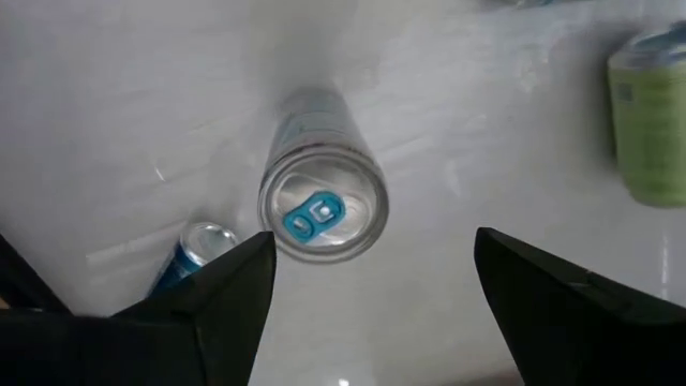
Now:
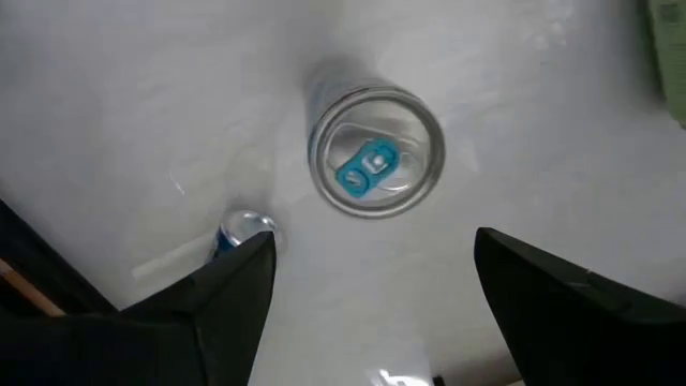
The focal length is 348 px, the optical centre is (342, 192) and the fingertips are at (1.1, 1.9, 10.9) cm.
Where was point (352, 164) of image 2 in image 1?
[299, 211]
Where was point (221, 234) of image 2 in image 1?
[179, 245]
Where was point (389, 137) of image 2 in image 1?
[337, 190]
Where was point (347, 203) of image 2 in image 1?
[293, 245]
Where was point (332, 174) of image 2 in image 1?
[280, 217]
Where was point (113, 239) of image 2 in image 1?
[71, 230]
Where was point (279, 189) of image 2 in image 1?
[244, 204]
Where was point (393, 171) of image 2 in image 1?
[338, 222]
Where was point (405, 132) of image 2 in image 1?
[353, 188]
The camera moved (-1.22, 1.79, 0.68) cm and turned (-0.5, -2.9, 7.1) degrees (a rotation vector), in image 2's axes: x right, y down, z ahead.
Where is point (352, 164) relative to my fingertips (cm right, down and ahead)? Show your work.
In image 1: (299, 211)
Lens distortion: small
Corrected for the turn = (299, 211) rotated by (0.5, 2.9, -7.1) degrees = (319, 212)
Parallax in y = 212 − 164 = 48 px
Pixels from centre = 212 − 192 = 20 px
Depth = (focal length × move down − pixels from centre × move ahead) ÷ parallax = (348 × 1.79 − 20 × 0.68) ÷ 48 = (622.92 − 13.6) ÷ 48 = 609.32 ÷ 48 = 12.7 cm
Right of the camera = (x − centre x) × depth ÷ focal length = (352 − 342) × 12.7 ÷ 348 = 0.4 cm
Down from the camera = (y − centre y) × depth ÷ focal length = (164 − 192) × 12.7 ÷ 348 = -1.0 cm
Offset = (right, down, depth) − fingertips = (0.4, -1.0, 12.7) − (1.1, 1.9, 10.9) = (-0.7, -2.9, 1.8) cm
Between the fingers? no
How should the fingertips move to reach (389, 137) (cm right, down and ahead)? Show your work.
In image 1: (337, 190)
Lens distortion: small
Corrected for the turn = (337, 190) rotated by (0.5, 2.9, -7.1) degrees = (354, 187)
Parallax in y = 187 − 137 = 50 px
Pixels from centre = 187 − 192 = -5 px
Depth = (focal length × move down − pixels from centre × move ahead) ÷ parallax = (348 × 1.79 − (-5) × 0.68) ÷ 50 = (622.92 − (-3.4)) ÷ 50 = 626.32 ÷ 50 = 12.5 cm
Right of the camera = (x − centre x) × depth ÷ focal length = (389 − 342) × 12.5 ÷ 348 = 1.7 cm
Down from the camera = (y − centre y) × depth ÷ focal length = (137 − 192) × 12.5 ÷ 348 = -2.0 cm
Offset = (right, down, depth) − fingertips = (1.7, -2.0, 12.5) − (1.1, 1.9, 10.9) = (0.6, -3.9, 1.6) cm
Between the fingers? no
